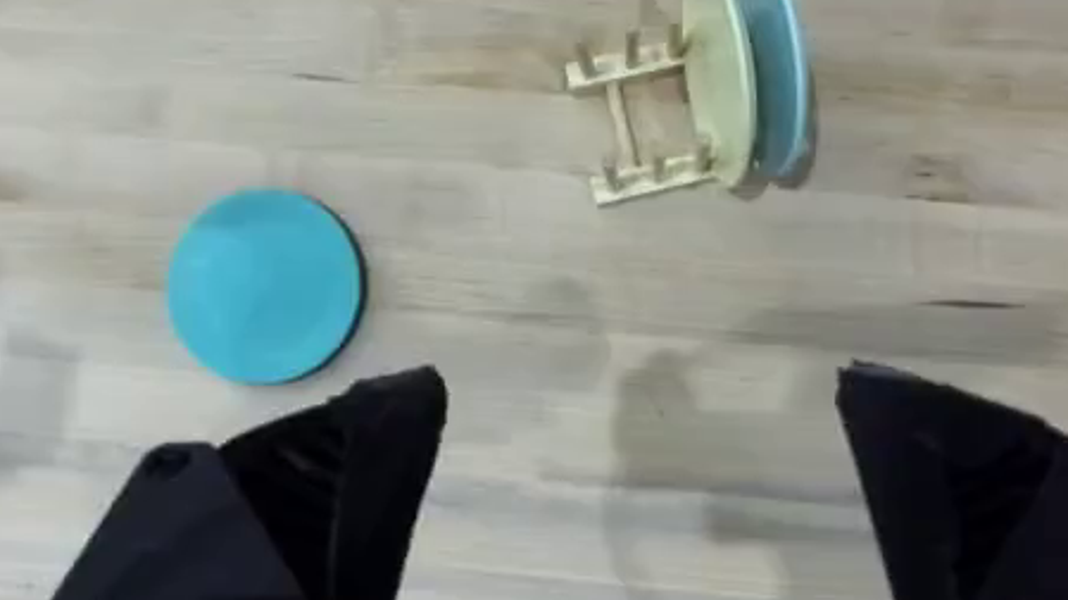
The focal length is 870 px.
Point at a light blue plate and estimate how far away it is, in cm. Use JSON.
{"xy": [262, 279], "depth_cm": 51.3}
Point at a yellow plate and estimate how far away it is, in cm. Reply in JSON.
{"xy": [717, 55], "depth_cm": 44.1}
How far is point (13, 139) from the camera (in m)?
0.527
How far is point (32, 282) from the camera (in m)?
0.523
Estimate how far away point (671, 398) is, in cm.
50.4
